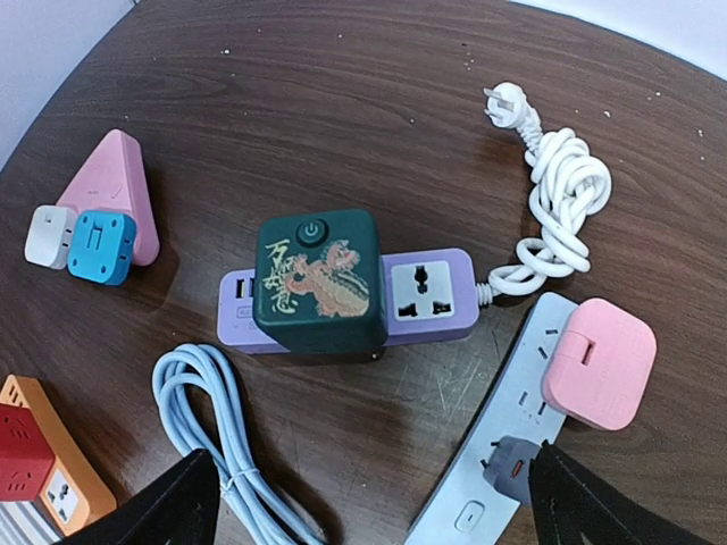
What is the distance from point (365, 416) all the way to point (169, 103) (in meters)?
0.378

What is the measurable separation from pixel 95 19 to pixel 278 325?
0.746 metres

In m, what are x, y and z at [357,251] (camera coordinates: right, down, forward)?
(-0.005, -0.008, 0.166)

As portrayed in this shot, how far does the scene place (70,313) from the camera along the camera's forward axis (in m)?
0.284

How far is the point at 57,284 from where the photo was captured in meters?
0.299

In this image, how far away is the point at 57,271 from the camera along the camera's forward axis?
305 millimetres

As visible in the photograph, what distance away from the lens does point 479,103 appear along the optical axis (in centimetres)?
30.2

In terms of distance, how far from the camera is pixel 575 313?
0.194m

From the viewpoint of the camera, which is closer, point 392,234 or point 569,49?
point 392,234

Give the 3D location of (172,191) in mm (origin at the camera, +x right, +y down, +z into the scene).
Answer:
(-178, -71, 313)

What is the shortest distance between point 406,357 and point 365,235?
9.9 cm

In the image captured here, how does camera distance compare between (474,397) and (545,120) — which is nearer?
(474,397)

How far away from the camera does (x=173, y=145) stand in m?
0.336

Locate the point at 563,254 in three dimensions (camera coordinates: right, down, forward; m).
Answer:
(0.114, -0.009, 0.206)

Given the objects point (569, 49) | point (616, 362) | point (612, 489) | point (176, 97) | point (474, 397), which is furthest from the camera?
point (176, 97)

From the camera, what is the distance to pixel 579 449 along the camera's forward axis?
0.198 metres

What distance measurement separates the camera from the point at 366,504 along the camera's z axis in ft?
0.674

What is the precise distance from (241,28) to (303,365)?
41.3cm

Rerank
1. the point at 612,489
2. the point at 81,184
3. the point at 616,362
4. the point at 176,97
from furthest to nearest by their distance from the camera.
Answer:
1. the point at 176,97
2. the point at 81,184
3. the point at 616,362
4. the point at 612,489

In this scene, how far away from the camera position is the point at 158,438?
235 mm

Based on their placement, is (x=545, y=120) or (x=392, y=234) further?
(x=545, y=120)

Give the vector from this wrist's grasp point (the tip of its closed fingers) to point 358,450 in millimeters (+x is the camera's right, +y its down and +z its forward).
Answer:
(-8, 56, 127)

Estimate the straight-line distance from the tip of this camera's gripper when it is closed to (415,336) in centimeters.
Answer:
13.2

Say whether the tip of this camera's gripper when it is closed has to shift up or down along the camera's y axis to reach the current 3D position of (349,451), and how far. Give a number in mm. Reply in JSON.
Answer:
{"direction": "down", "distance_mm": 57}

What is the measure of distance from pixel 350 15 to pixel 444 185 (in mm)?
263

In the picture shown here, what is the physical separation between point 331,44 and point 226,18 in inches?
7.60

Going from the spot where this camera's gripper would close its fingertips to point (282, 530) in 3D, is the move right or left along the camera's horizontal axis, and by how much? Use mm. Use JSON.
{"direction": "left", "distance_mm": 53}
